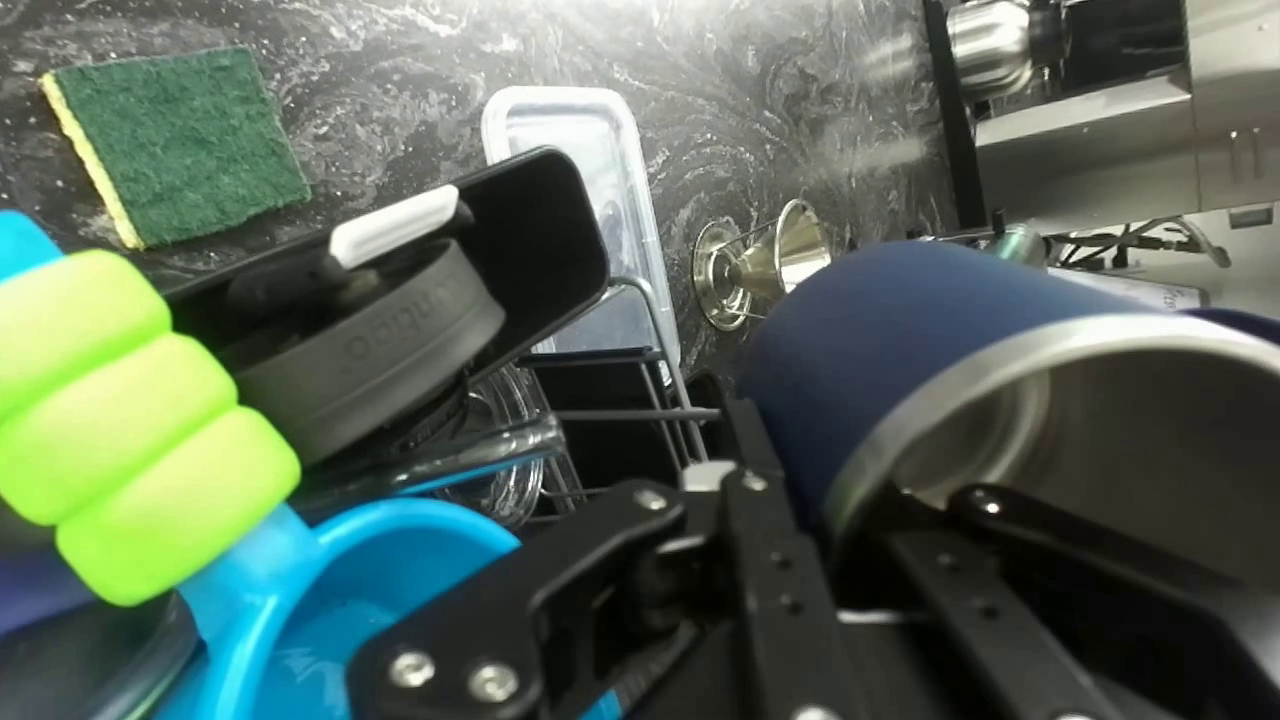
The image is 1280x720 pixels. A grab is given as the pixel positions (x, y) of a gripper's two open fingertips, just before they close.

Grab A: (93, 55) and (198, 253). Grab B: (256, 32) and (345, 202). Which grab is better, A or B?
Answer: A

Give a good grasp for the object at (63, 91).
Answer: [[132, 50], [234, 242]]

